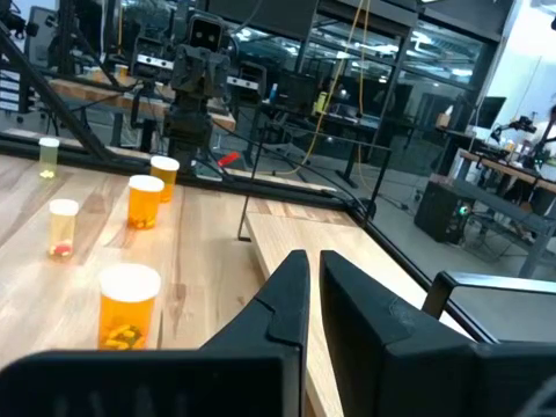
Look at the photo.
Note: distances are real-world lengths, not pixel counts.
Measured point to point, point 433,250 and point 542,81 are 287 centimeters apart.
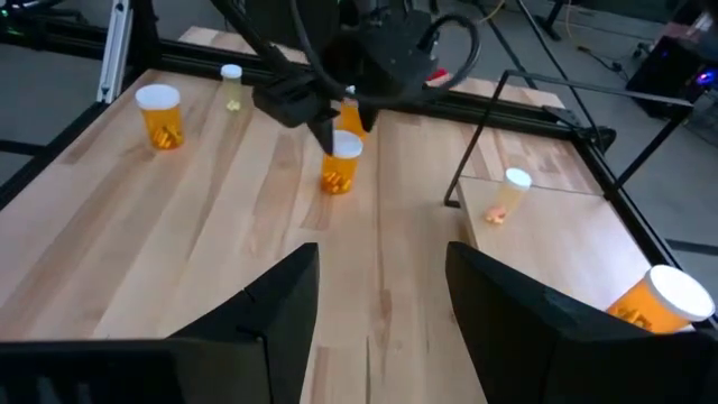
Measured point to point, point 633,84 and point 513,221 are 367 centimeters apart.
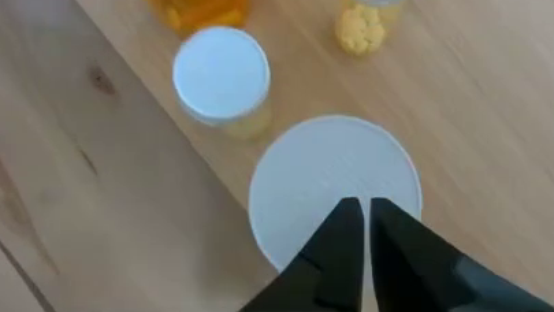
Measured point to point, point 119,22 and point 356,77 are 10 centimeters apart.
